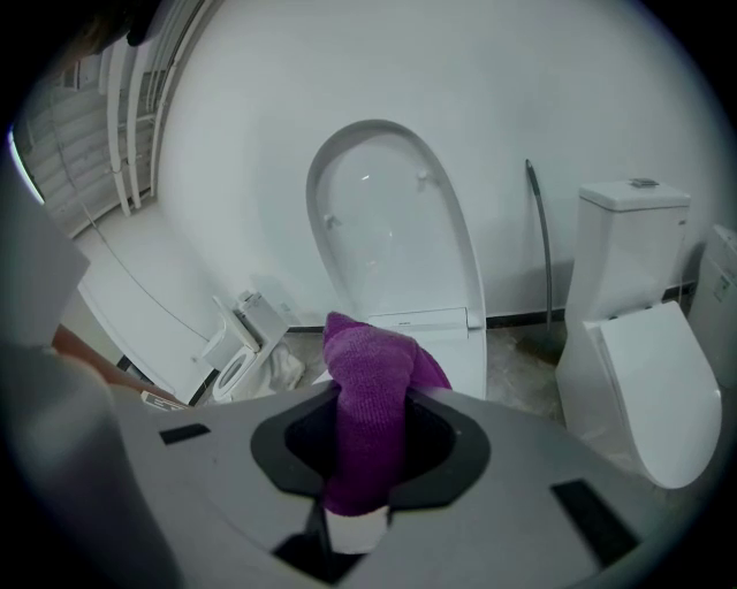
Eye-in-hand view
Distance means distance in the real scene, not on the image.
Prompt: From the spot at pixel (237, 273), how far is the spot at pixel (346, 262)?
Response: around 1.556 m

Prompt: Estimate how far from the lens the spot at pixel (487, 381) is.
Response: around 0.657 m

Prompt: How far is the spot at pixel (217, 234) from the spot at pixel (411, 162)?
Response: around 1.718 m

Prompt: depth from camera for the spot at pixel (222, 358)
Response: around 1.601 m

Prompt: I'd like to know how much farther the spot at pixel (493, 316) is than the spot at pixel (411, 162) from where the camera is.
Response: around 0.484 m

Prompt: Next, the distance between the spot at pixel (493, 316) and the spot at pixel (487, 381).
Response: around 0.325 m

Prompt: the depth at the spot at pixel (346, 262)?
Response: around 0.508 m

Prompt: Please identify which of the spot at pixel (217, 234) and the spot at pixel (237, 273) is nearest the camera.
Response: the spot at pixel (217, 234)

